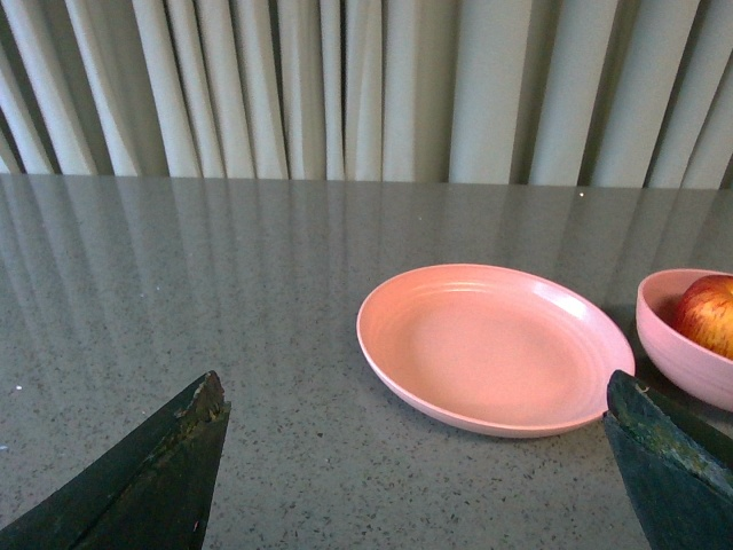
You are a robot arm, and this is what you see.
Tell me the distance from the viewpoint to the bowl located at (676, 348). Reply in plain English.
11.2 inches, roughly.
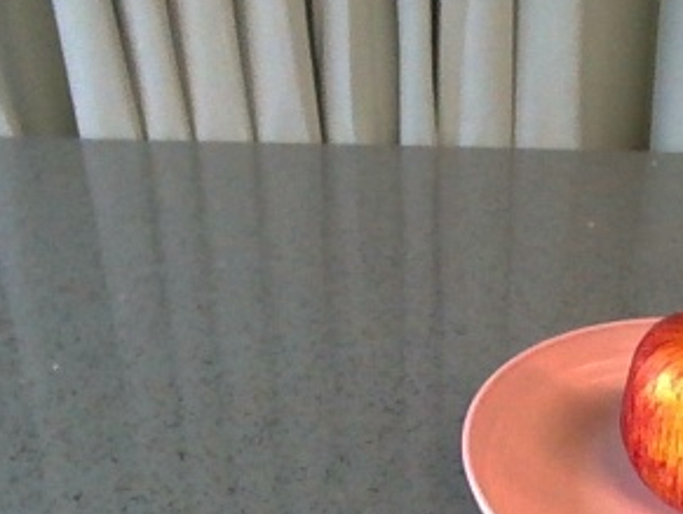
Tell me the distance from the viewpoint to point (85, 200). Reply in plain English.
26.0 inches, roughly.
